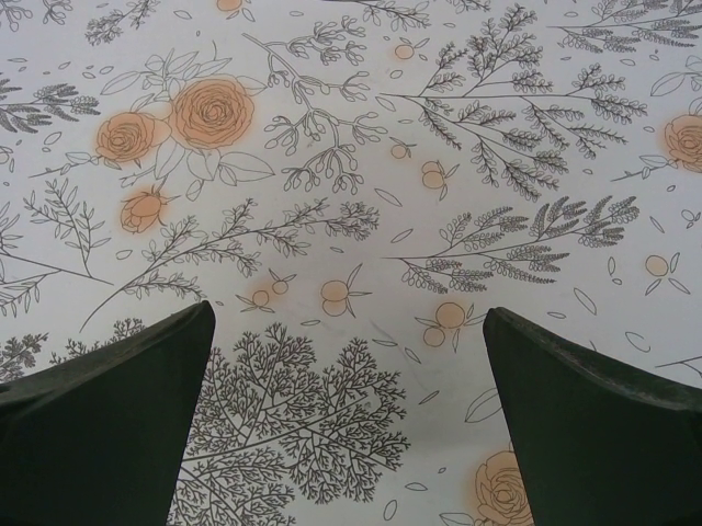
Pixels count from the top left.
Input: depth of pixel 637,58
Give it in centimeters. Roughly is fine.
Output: Approximately 21 centimeters.
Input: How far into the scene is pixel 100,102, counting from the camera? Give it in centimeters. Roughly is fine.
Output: Approximately 20 centimeters.
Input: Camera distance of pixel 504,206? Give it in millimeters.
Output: Approximately 187 millimeters.
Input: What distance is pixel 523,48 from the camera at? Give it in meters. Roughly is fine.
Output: Approximately 0.21 meters.
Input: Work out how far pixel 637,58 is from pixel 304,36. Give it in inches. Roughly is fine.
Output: Approximately 6 inches.
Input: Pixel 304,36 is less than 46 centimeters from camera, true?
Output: Yes.
